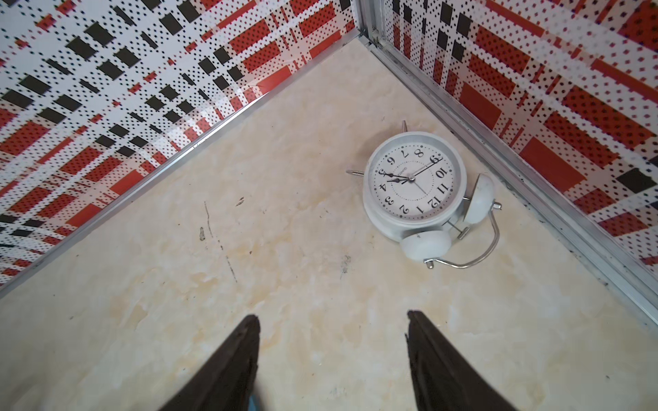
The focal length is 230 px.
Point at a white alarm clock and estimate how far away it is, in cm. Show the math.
Position in the image: (416, 203)
Opposite edges: (375, 150), (488, 254)
Apparent span = √((488 − 375)² + (254 − 150)²) = 154 px
Physical span ≈ 16.2 cm
Distance from the camera = focal length × physical span / apparent span = 230 × 16.2 / 154 = 24.2 cm
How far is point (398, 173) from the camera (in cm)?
25.8
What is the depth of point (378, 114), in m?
0.345
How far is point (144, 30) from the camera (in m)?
0.320
